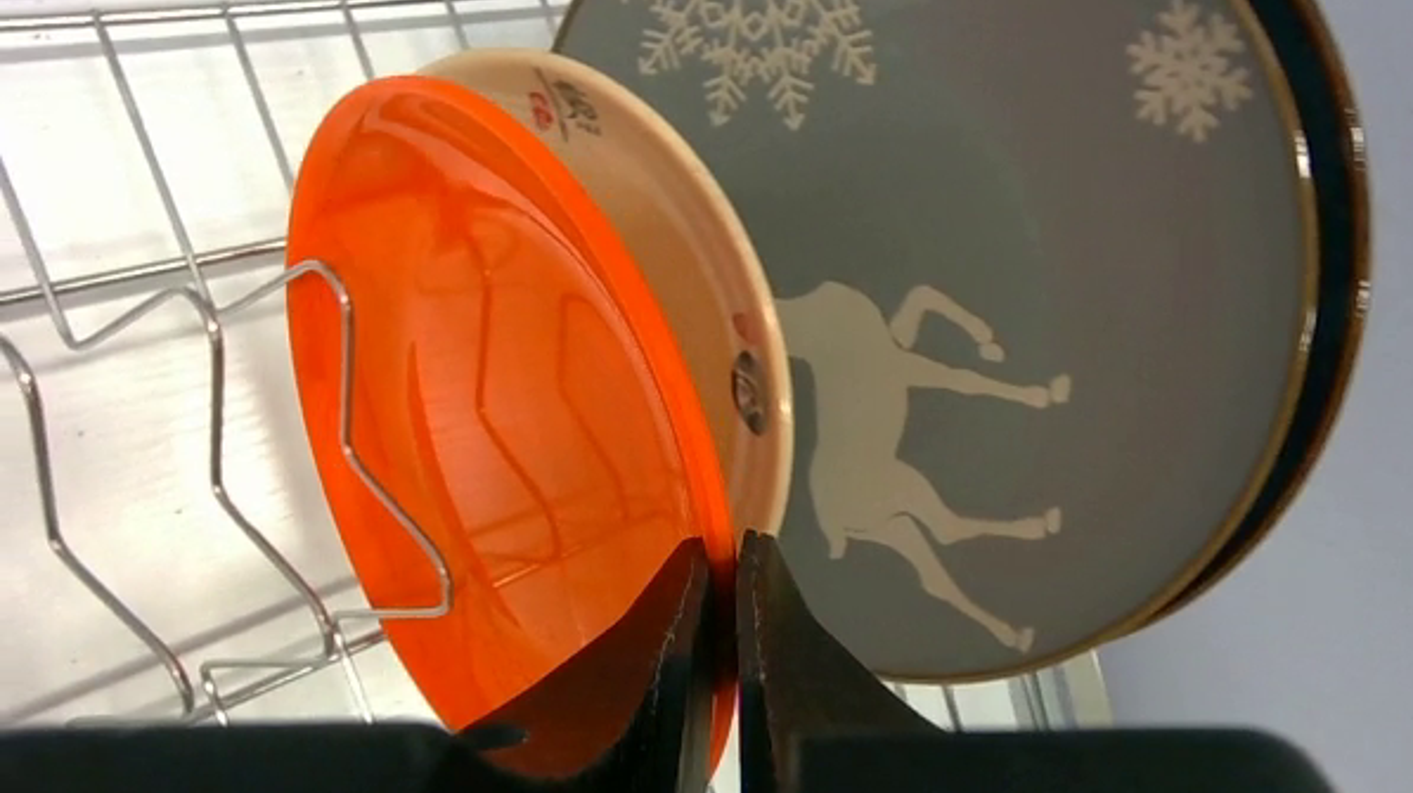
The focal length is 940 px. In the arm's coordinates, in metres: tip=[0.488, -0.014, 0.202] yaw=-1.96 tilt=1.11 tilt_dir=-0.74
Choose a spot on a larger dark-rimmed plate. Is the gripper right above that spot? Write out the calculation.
Larger dark-rimmed plate: pixel (1347, 261)
Where the gripper would land: (629, 555)
Offset right in the image ≈ 0.101 m
Offset up in the image ≈ 0.051 m
Image right, in the arm's axes = (cos(yaw), sin(yaw)) = (cos(-1.96), sin(-1.96)) = (-0.379, -0.925)
Image up, in the arm's axes = (-sin(yaw), cos(yaw)) = (0.925, -0.379)
Move = offset right × image right + offset up × image up = 0.101 × (-0.379, -0.925) + 0.051 × (0.925, -0.379) = (0.009, -0.113) m
New position = tip + move = (0.488, -0.014) + (0.009, -0.113) = (0.497, -0.127) m
Length of the move = √(0.009² + (-0.113)²) = 0.113 m
Lined up (within 0.02 m)? 0.113 ≥ 0.02, so no
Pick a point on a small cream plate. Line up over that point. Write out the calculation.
Small cream plate: pixel (723, 285)
Where the gripper would land: (629, 555)
Offset right in the image ≈ 0.018 m
Offset up in the image ≈ 0.055 m
Image right, in the arm's axes = (cos(yaw), sin(yaw)) = (cos(-1.96), sin(-1.96)) = (-0.379, -0.925)
Image up, in the arm's axes = (-sin(yaw), cos(yaw)) = (0.925, -0.379)
Move = offset right × image right + offset up × image up = 0.018 × (-0.379, -0.925) + 0.055 × (0.925, -0.379) = (0.044, -0.037) m
New position = tip + move = (0.488, -0.014) + (0.044, -0.037) = (0.532, -0.051) m
Length of the move = √(0.044² + (-0.037)²) = 0.057 m
Already lined up (within 0.02 m)? 0.057 ≥ 0.02, so no
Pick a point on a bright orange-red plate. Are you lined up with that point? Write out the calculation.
Bright orange-red plate: pixel (500, 453)
Where the gripper would land: (629, 555)
Offset right in the image ≈ -0.016 m
Offset up in the image ≈ 0.021 m
Image right, in the arm's axes = (cos(yaw), sin(yaw)) = (cos(-1.96), sin(-1.96)) = (-0.379, -0.925)
Image up, in the arm's axes = (-sin(yaw), cos(yaw)) = (0.925, -0.379)
Move = offset right × image right + offset up × image up = -0.016 × (-0.379, -0.925) + 0.021 × (0.925, -0.379) = (0.025, 0.007) m
New position = tip + move = (0.488, -0.014) + (0.025, 0.007) = (0.513, -0.007) m
Length of the move = √(0.025² + 0.007²) = 0.026 m
Lined up (within 0.02 m)? 0.026 ≥ 0.02, so no
